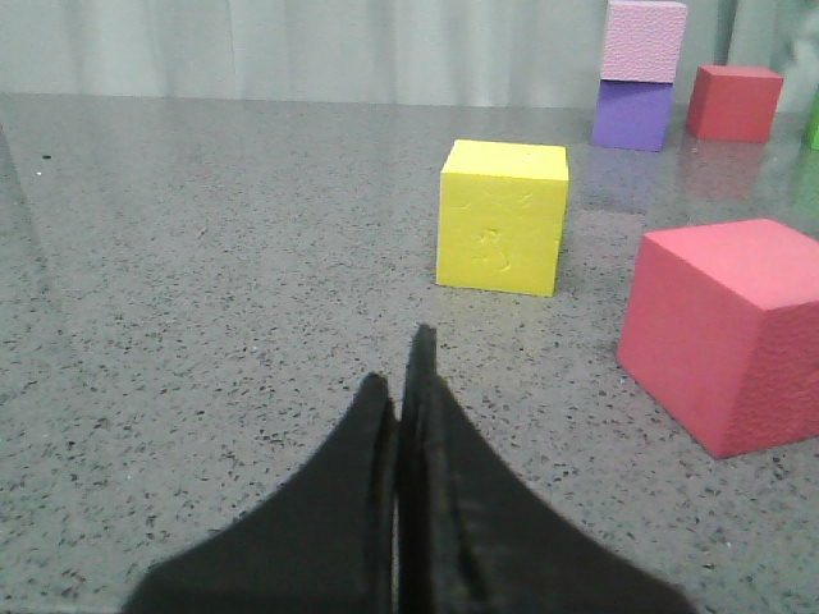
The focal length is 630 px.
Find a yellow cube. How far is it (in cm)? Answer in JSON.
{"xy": [500, 216], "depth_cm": 30.3}
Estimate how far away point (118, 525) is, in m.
0.186
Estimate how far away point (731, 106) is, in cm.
58.4
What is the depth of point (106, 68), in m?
0.726
